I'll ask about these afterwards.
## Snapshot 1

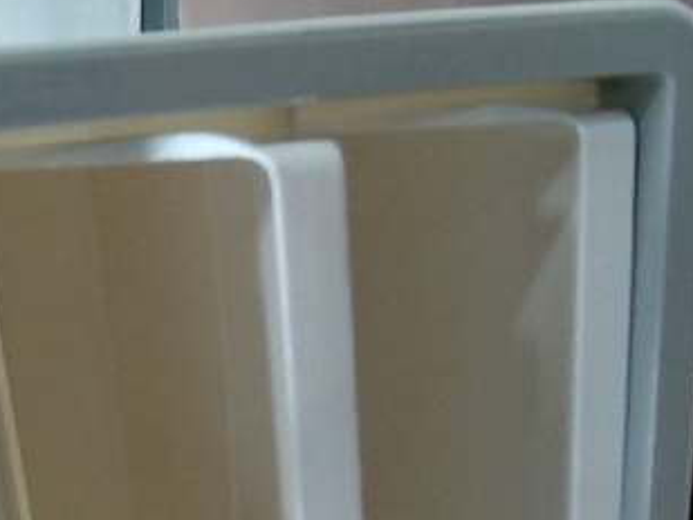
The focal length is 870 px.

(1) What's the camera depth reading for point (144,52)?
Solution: 133 mm
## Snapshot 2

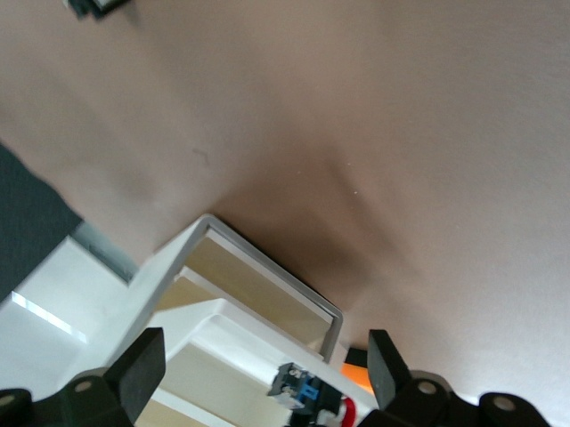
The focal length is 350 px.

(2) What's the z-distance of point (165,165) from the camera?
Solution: 446 mm
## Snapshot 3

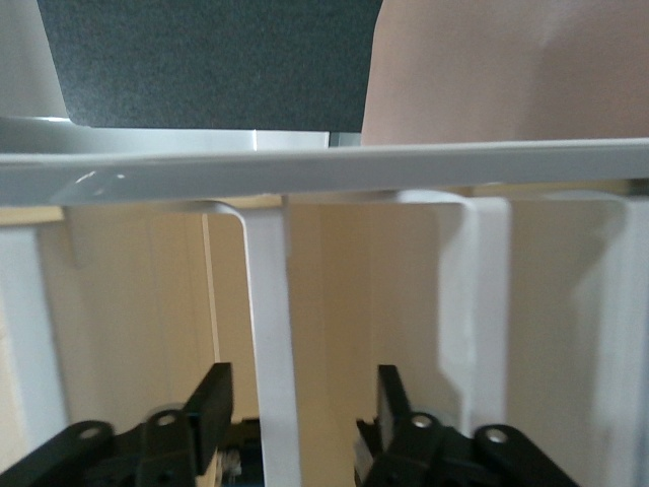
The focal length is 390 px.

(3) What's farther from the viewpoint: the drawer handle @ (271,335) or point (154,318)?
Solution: point (154,318)
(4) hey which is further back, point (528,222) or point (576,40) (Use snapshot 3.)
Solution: point (576,40)
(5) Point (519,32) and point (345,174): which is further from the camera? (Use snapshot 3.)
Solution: point (519,32)
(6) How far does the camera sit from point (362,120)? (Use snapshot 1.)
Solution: 153 mm
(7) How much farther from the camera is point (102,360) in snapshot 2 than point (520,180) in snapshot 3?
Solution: 252 mm
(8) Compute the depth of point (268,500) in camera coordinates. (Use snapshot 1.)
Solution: 173 mm
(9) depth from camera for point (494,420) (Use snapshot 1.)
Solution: 220 mm
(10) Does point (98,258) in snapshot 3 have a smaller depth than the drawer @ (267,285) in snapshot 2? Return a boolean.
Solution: true
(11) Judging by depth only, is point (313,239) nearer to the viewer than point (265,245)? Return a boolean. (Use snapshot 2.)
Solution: true
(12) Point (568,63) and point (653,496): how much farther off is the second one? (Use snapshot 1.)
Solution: 25 mm
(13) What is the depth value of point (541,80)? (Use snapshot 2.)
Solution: 196 mm
